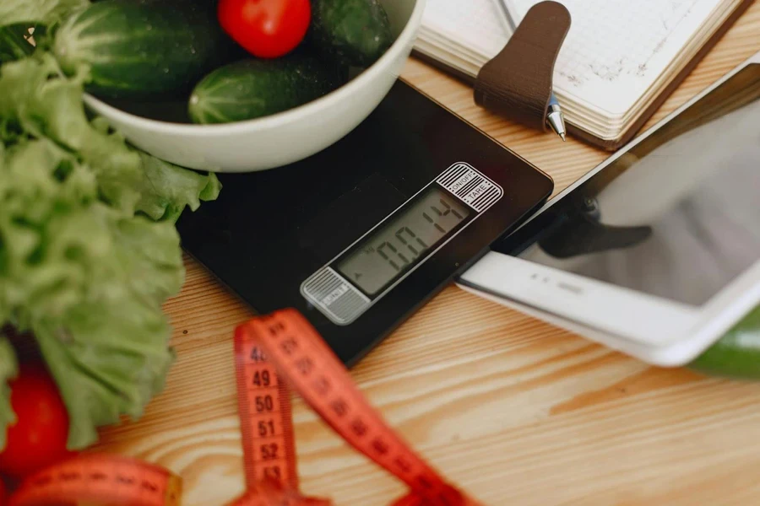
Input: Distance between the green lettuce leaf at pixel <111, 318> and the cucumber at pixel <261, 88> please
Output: 112 millimetres
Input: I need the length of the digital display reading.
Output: 60 millimetres
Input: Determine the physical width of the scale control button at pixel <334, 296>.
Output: 27 millimetres
